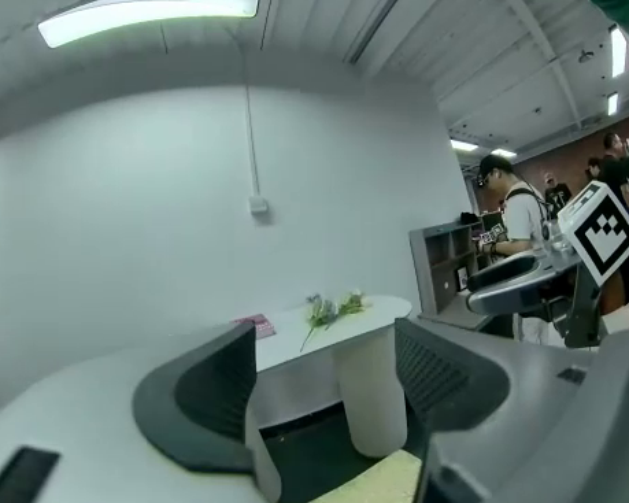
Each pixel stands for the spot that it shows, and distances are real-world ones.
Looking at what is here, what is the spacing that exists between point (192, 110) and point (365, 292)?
1532mm

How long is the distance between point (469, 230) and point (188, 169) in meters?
2.065

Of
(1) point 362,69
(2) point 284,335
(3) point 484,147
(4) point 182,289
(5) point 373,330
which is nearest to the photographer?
(5) point 373,330

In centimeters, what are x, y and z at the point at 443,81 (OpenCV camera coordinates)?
(143.5, -184.9, 158.2)

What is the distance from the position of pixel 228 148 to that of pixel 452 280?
1.872m

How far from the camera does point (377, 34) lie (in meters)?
1.029

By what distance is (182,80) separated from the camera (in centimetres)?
93.4

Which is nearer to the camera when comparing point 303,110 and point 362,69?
point 303,110

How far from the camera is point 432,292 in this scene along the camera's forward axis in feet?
4.306

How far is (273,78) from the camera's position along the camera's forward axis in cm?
112.2

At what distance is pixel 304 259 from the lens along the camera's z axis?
114.7 centimetres

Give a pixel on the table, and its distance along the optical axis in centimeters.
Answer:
(336, 315), 85.5 centimeters

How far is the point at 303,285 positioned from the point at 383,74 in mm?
1970

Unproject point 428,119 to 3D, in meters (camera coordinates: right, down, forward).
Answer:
(1.100, -1.245, 1.577)

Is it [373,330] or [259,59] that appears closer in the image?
[373,330]

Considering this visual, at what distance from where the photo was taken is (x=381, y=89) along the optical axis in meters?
1.417

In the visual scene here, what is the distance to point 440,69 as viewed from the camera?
4.587 feet

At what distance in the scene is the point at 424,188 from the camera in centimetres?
147.0
